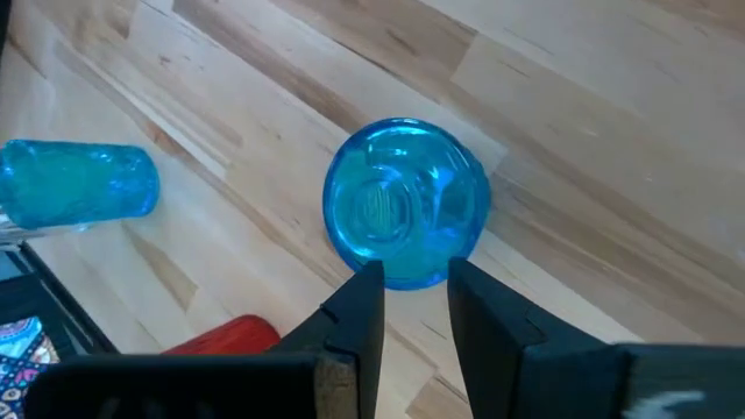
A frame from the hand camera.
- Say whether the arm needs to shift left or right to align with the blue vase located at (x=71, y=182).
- left
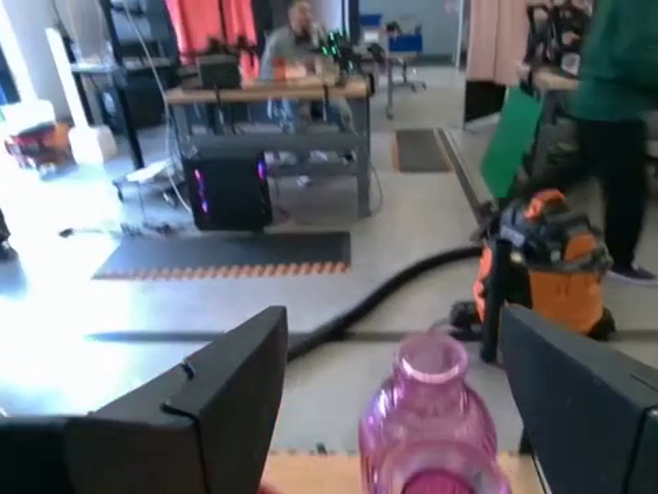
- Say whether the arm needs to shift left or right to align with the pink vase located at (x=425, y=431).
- right
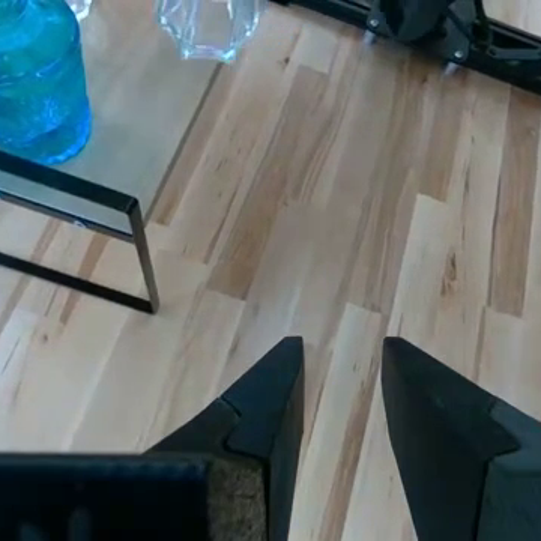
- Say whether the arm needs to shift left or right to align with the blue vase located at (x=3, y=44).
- left
